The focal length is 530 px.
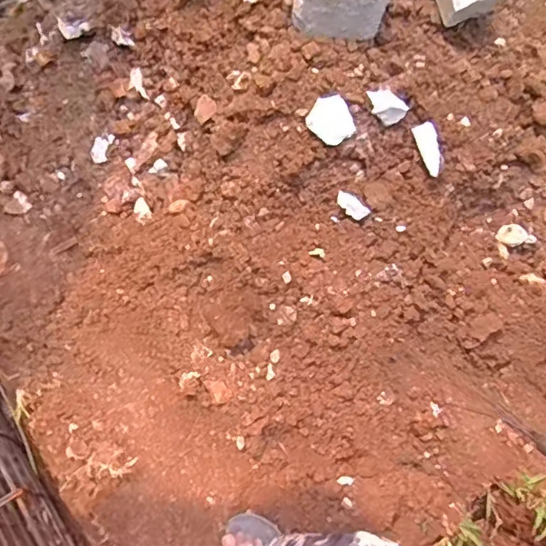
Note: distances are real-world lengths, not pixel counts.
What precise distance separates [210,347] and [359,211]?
394 mm

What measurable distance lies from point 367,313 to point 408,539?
450 millimetres

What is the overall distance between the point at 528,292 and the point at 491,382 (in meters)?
0.208

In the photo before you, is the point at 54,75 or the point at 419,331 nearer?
the point at 419,331

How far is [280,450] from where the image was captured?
1.011 metres

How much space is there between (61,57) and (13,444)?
0.954 m

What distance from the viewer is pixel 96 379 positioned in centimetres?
109.1

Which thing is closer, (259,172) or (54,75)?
(259,172)

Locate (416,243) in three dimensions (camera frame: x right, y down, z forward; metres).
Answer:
(0.280, -0.059, 1.043)

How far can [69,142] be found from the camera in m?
1.213

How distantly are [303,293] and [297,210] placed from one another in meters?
0.173

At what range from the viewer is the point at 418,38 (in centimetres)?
113.9

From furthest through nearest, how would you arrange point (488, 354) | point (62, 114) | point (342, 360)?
1. point (62, 114)
2. point (488, 354)
3. point (342, 360)

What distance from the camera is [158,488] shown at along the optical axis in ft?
3.383

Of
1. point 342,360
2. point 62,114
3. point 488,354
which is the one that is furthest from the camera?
point 62,114

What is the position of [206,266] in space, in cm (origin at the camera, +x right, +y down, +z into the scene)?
(-13.4, -1.3, 106.7)

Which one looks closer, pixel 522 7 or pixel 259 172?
pixel 259 172

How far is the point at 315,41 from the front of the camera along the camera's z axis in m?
1.036

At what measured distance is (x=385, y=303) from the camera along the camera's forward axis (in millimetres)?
1043

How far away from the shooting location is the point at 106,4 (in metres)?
1.132

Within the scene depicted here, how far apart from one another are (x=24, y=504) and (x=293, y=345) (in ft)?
2.603

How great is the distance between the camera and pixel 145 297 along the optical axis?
3.527ft

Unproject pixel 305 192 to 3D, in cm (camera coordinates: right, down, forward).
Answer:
(6.4, -16.0, 106.4)
